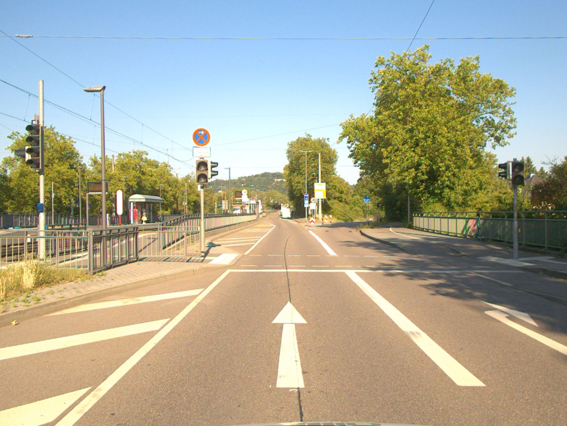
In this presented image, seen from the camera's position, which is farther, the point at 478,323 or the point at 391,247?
the point at 391,247

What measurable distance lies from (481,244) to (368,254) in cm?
578

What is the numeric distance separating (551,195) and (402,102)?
2628 centimetres

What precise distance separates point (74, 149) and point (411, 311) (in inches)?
2752

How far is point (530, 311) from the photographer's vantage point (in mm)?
9005

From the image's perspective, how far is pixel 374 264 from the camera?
684 inches

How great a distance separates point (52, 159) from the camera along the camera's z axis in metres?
73.4

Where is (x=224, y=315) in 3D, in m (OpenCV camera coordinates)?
(-0.89, 1.47, 8.67)

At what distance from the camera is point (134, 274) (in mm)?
13070

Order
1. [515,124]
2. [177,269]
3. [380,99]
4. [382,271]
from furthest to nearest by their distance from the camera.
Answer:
[380,99], [515,124], [382,271], [177,269]

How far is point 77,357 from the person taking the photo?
20.3ft

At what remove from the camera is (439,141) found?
4147cm

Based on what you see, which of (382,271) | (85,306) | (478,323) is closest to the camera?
(478,323)

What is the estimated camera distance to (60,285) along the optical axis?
10.9m

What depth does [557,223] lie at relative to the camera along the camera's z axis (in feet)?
63.0

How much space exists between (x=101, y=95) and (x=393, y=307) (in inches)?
403

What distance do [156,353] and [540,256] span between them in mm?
15726

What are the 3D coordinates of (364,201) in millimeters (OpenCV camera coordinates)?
(7865, -1092, 54999)

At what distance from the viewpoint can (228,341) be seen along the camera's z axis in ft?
22.8

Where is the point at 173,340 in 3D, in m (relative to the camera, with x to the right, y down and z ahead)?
(-1.31, 1.44, 6.85)

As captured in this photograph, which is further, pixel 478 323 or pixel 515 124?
pixel 515 124

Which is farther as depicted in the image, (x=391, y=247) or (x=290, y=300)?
(x=391, y=247)

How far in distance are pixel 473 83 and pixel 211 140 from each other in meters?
29.3
